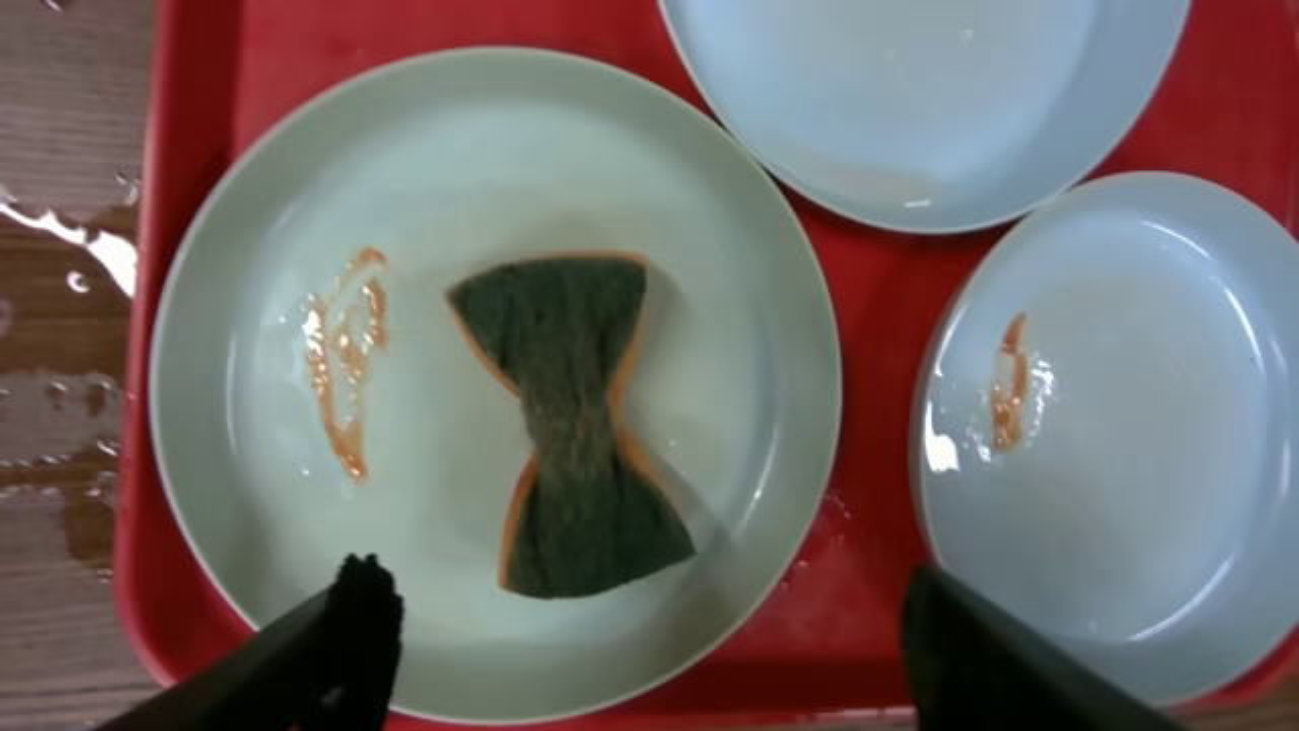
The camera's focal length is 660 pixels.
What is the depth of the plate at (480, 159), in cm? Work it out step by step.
Real span ~ 18.7 cm
Edge pixels: (201, 209), (793, 551)
Span in pixels = sqrt((793 - 201)**2 + (551 - 209)**2) = 684 px
Distance = focal length * real span / span in pixels = 660 * 18.7 / 684 = 18.0 cm
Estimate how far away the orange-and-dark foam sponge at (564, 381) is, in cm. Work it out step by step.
Real span ~ 8.6 cm
Edge pixels: (543, 259), (602, 589)
Span in pixels = sqrt((602 - 543)**2 + (589 - 259)**2) = 335 px
Distance = focal length * real span / span in pixels = 660 * 8.6 / 335 = 16.9 cm
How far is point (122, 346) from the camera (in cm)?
18.0
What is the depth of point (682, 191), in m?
0.201
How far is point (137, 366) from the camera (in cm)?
16.6
